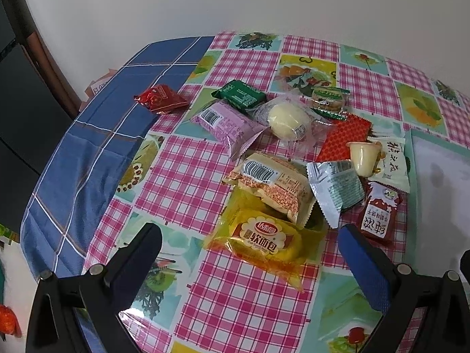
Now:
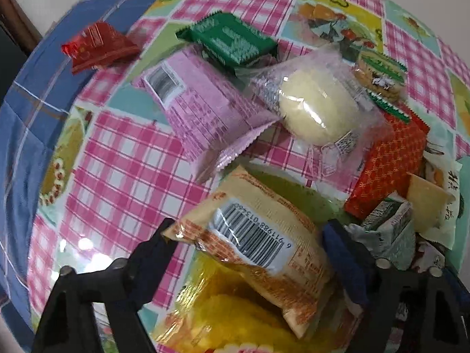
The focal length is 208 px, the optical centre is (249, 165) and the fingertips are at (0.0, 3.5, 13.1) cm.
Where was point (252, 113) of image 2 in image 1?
[255, 126]
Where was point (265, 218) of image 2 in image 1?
[265, 164]
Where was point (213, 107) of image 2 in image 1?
[237, 124]
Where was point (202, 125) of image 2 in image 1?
[232, 131]
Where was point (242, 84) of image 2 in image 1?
[249, 115]
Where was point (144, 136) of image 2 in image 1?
[200, 146]
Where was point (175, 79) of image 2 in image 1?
[217, 114]
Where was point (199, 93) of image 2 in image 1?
[230, 119]
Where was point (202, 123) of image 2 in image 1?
[232, 130]
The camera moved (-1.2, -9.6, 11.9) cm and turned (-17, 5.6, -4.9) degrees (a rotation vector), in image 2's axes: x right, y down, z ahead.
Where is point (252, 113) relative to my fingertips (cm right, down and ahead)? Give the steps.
In image 1: (255, 126)
Lens distortion: small
With the camera's turn undone = (255, 126) rotated by (17, -5.6, 4.9) degrees = (241, 56)
Disparity in y = 56 - 113 = -57 px
Pixels from centre = 56 - 165 = -109 px
Depth = (focal length * move down - pixels from centre * move ahead) / disparity = (208 * (-9.6) - (-109) * 11.9) / (-57) = (-1996.8 - (-1297.1)) / (-57) = -699.7 / (-57) = 12.3 cm
Right of the camera = (x - centre x) * depth / focal length = (252 - 249) * 12.3 / 208 = 0.2 cm
Down from the camera = (y - centre y) * depth / focal length = (113 - 165) * 12.3 / 208 = -3.1 cm
Offset = (right, down, depth) - fingertips = (0.2, -3.1, 12.3) - (0.0, 3.5, 13.1) = (0.2, -6.6, -0.8) cm
Between the fingers? no
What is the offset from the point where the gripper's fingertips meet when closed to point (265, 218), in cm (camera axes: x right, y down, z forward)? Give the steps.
In image 1: (265, 164)
Lens distortion: small
With the camera's turn undone = (265, 164) rotated by (17, -5.6, 4.9) degrees = (248, 101)
Disparity in y = 101 - 218 = -117 px
Pixels from centre = 101 - 165 = -64 px
Depth = (focal length * move down - pixels from centre * move ahead) / disparity = (208 * (-9.6) - (-64) * 11.9) / (-117) = (-1996.8 - (-761.6)) / (-117) = -1235.2 / (-117) = 10.6 cm
Right of the camera = (x - centre x) * depth / focal length = (265 - 249) * 10.6 / 208 = 0.8 cm
Down from the camera = (y - centre y) * depth / focal length = (218 - 165) * 10.6 / 208 = 2.7 cm
Offset = (right, down, depth) - fingertips = (0.8, 2.7, 10.6) - (0.0, 3.5, 13.1) = (0.8, -0.8, -2.5) cm
Between the fingers? maybe
